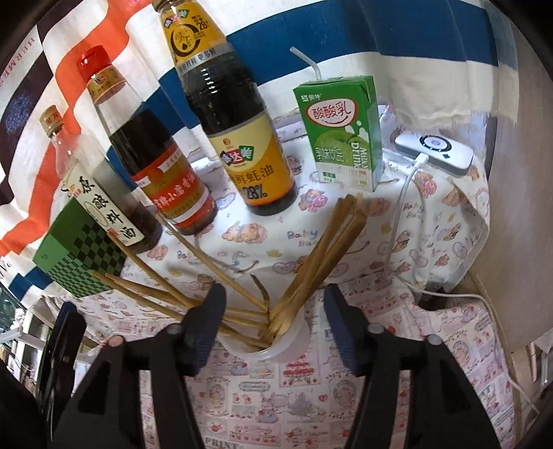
Find the depth of the point at x=369, y=192. Give it in millimeters.
=> 192
Which sits closer to the camera, the point at x=287, y=369 or the translucent cup seen at x=275, y=347, in this frame?
=> translucent cup seen at x=275, y=347
Estimate how far from the lens the point at x=431, y=171 is. Give it in millimeters.
=> 174
Does the point at x=318, y=75 or the point at x=376, y=315 sit farther from the camera?
=> point at x=376, y=315
Estimate depth: the point at x=253, y=357. Give it in millimeters.
=> 174
How much distance lies between the point at x=369, y=192 and the translucent cup seen at x=275, y=347, point to point in millimeters?
=> 172
